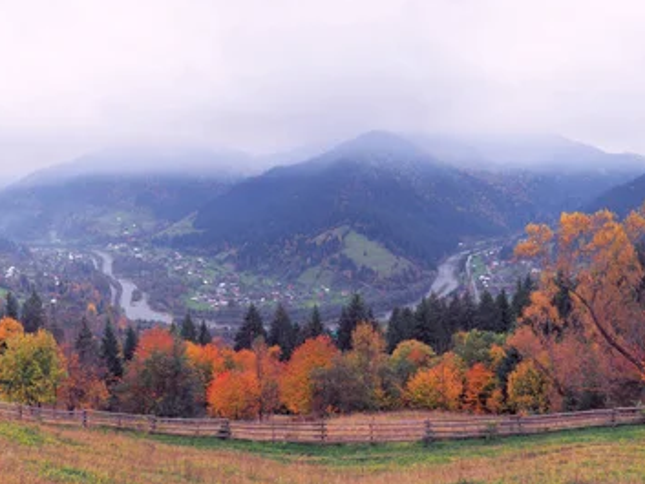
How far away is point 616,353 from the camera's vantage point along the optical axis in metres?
49.3

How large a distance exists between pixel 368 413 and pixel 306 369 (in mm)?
9452

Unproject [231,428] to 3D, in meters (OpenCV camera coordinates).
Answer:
(-5.51, 11.16, 35.32)

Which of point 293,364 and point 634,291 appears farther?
point 293,364

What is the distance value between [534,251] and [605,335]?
11.2 m

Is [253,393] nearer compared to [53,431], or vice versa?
[53,431]

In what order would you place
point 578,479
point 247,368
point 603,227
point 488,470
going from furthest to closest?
point 247,368 → point 603,227 → point 488,470 → point 578,479

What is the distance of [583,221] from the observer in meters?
44.5

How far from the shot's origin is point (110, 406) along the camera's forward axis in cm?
5992

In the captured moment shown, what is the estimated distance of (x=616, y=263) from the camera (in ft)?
151

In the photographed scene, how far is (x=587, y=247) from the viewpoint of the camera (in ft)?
149

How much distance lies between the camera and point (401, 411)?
52655 mm

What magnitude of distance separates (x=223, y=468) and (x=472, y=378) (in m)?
37.5

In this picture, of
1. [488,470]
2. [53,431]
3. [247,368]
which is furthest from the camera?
[247,368]

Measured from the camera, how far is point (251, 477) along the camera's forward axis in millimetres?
24775

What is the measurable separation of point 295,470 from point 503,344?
4187 cm

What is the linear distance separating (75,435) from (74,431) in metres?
1.68

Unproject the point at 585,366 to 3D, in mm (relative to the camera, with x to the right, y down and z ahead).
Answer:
(19186, 9138, 45455)

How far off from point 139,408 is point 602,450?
33828mm

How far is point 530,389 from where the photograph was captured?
52.4m

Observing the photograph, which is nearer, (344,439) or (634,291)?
(344,439)

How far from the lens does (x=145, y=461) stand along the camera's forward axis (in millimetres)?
25845

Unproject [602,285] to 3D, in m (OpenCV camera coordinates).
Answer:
(21.23, 3.37, 47.46)
